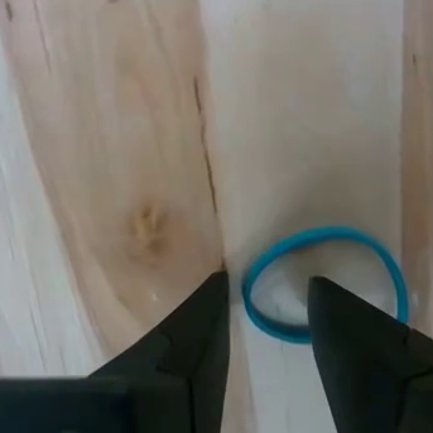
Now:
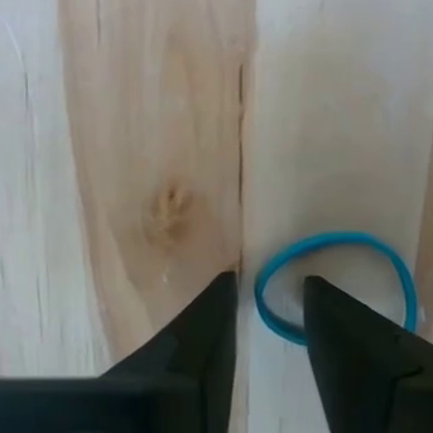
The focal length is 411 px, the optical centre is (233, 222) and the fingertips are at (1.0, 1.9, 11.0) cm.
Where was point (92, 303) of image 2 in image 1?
[87, 328]
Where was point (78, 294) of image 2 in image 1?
[72, 320]
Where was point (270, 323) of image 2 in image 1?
[260, 324]
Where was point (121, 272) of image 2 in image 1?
[110, 294]
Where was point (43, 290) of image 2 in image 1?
[38, 320]
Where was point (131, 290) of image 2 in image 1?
[123, 311]
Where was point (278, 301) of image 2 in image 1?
[267, 301]
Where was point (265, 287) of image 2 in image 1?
[252, 290]
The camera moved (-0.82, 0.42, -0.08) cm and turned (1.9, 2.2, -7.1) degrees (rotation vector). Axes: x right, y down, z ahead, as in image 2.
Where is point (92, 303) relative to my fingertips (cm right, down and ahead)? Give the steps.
Match in image 1: (87, 328)
Lens distortion: small
Without the rotation = (87, 328) rotated by (-1.9, -2.2, 7.1) degrees = (54, 324)
Shift in x = 54 - 92 = -38 px
Pixels from centre = 54 - 233 = -179 px
Depth = (focal length · move right - pixels from centre · move ahead) / shift = (411 · (-0.82) - (-179) · (-0.08)) / (-38) = (-337.02 - 14.32) / (-38) = -351.34 / (-38) = 9.2 cm
Right of the camera = (x - centre x) · depth / focal length = (92 - 233) · 9.2 / 411 = -3.2 cm
Down from the camera = (y - centre y) · depth / focal length = (303 - 222) · 9.2 / 411 = 1.8 cm
From the fingertips = (right, down, depth) - fingertips = (-3.2, 1.8, 9.2) - (1.0, 1.9, 11.0) = (-4.2, -0.1, -1.8) cm
Between the fingers? maybe
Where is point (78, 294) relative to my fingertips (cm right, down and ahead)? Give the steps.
Match in image 1: (72, 320)
Lens distortion: small
Without the rotation = (72, 320) rotated by (-1.9, -2.2, 7.1) degrees = (40, 314)
Shift in x = 40 - 78 = -38 px
Pixels from centre = 40 - 233 = -193 px
Depth = (focal length · move right - pixels from centre · move ahead) / shift = (411 · (-0.82) - (-193) · (-0.08)) / (-38) = (-337.02 - 15.44) / (-38) = -352.46 / (-38) = 9.3 cm
Right of the camera = (x - centre x) · depth / focal length = (78 - 233) · 9.3 / 411 = -3.5 cm
Down from the camera = (y - centre y) · depth / focal length = (294 - 222) · 9.3 / 411 = 1.6 cm
From the fingertips = (right, down, depth) - fingertips = (-3.5, 1.6, 9.3) - (1.0, 1.9, 11.0) = (-4.5, -0.3, -1.7) cm
Between the fingers? maybe
